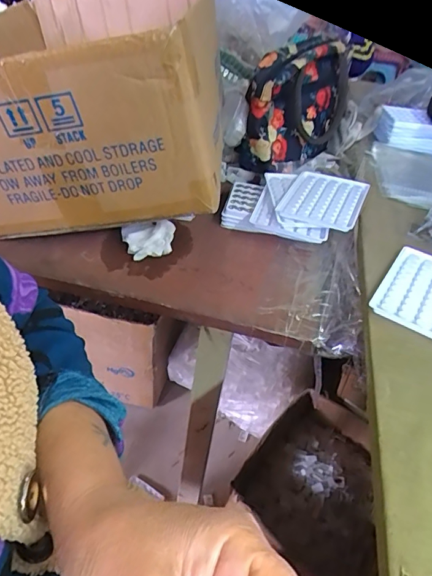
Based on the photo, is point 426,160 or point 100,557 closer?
point 100,557

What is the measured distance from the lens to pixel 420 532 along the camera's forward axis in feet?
0.82

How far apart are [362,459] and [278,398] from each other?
9.46 inches

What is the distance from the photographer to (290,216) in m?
0.53

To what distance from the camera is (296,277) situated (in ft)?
1.61

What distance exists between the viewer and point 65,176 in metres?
0.43

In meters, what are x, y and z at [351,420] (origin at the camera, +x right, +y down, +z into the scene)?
(0.323, 0.318, 1.050)

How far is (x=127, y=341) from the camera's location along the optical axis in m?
1.01

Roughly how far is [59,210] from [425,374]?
1.223ft

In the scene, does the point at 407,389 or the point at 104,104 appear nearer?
the point at 407,389

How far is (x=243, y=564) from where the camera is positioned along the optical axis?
0.17 meters

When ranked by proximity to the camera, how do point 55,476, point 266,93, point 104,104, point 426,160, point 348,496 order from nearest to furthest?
point 55,476, point 104,104, point 266,93, point 426,160, point 348,496

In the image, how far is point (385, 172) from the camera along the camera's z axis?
0.63m

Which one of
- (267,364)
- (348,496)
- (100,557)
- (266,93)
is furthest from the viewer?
(267,364)

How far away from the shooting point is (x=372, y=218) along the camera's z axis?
54.1cm

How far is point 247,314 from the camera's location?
1.428ft

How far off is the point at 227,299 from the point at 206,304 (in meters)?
0.03

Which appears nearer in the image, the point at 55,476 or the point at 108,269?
the point at 55,476

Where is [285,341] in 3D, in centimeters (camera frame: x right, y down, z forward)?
(6.8, 5.3, 43.2)

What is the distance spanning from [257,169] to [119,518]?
0.53 meters

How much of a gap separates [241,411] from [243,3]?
3.023 feet

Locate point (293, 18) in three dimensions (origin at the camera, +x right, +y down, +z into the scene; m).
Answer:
(0.141, -0.488, 0.796)

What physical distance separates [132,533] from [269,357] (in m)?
0.93
